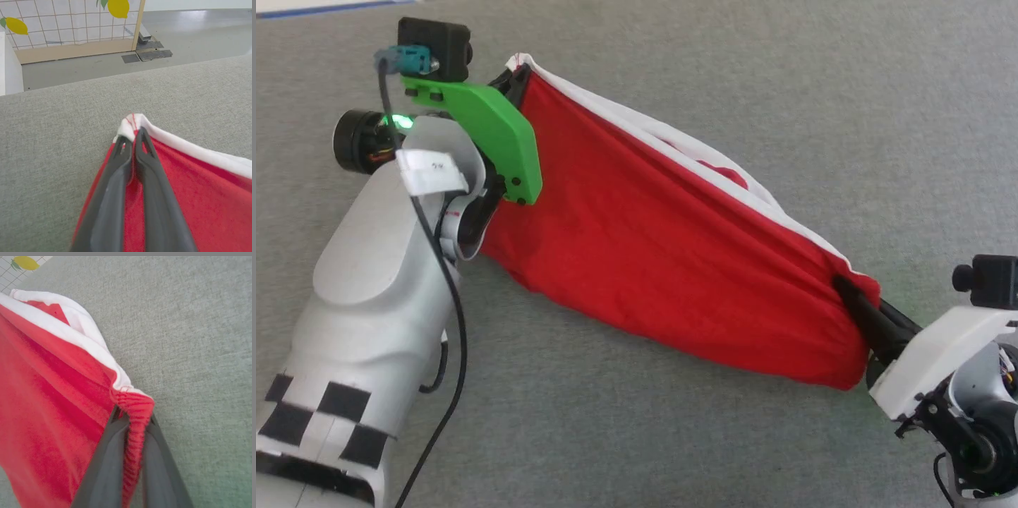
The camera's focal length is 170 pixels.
<question>Of the two, the lemon-patterned tiled wall at pixel (43, 21) and the garment at pixel (219, 196), which is closest to the camera?</question>
<answer>Going with the garment.</answer>
<question>Compute the depth of the spot at pixel (176, 134) in camera coordinates.</question>
<answer>16.6 cm.</answer>
<question>Need depth of the spot at pixel (109, 15) from the camera.</question>
<answer>Roughly 58.3 cm.</answer>
<question>Between the lemon-patterned tiled wall at pixel (43, 21) and the garment at pixel (219, 196), how far is it?</question>
<answer>64.6 cm</answer>
